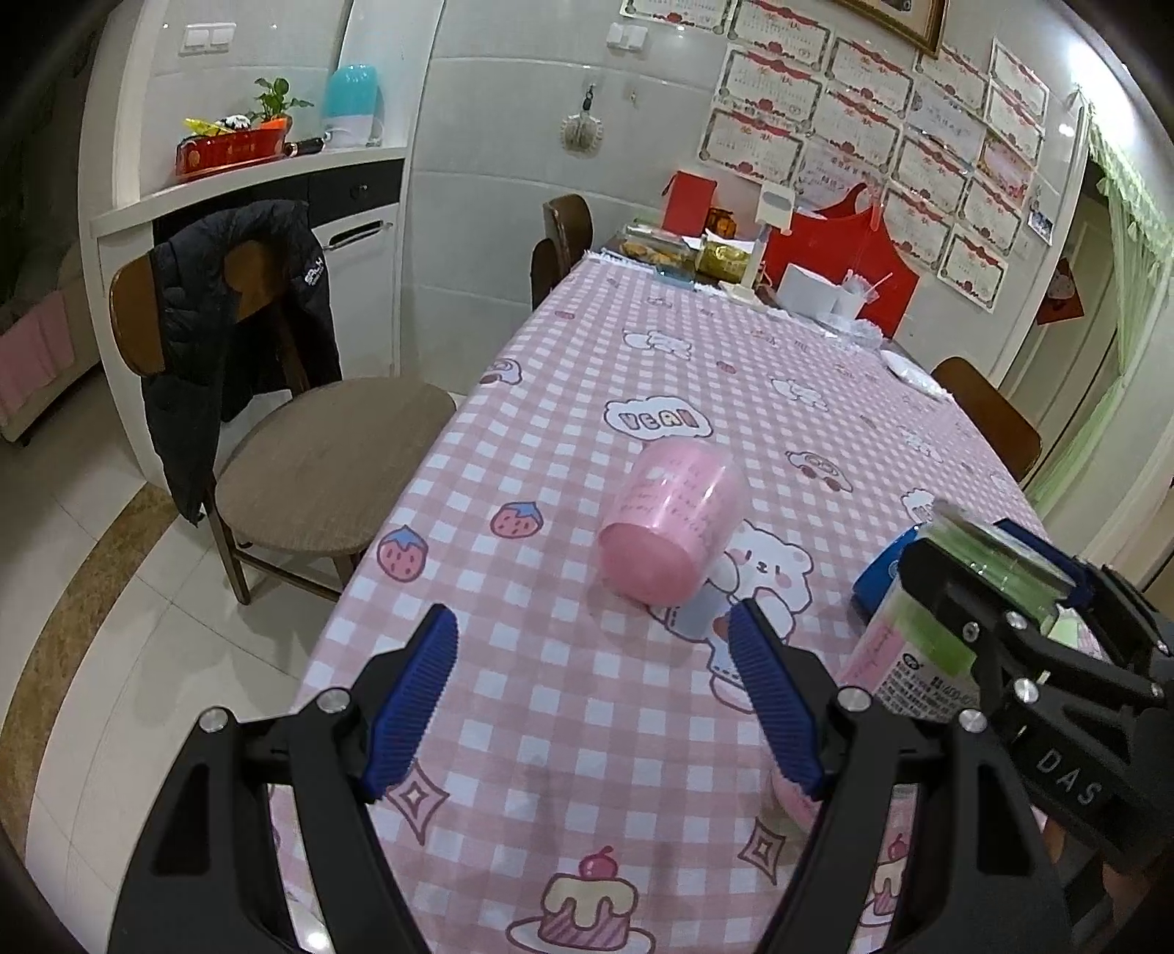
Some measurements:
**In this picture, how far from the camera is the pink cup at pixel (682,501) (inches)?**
Approximately 8.1 inches.

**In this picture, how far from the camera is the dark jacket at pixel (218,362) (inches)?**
Approximately 20.7 inches.

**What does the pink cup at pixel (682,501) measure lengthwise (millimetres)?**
Approximately 91 millimetres.

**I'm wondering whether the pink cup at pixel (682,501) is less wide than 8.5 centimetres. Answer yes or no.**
Yes.

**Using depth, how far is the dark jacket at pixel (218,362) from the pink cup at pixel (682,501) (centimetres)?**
Approximately 74.9 centimetres.

